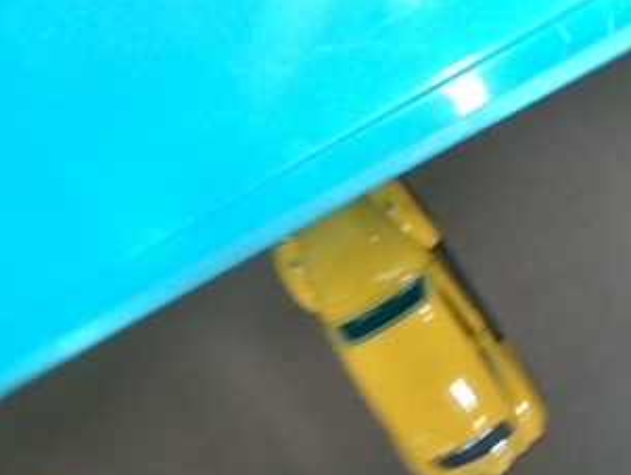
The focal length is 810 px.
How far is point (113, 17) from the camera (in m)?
0.256
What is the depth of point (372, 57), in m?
0.255
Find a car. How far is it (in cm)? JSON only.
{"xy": [418, 363], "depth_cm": 23.9}
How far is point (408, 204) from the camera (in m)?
0.245
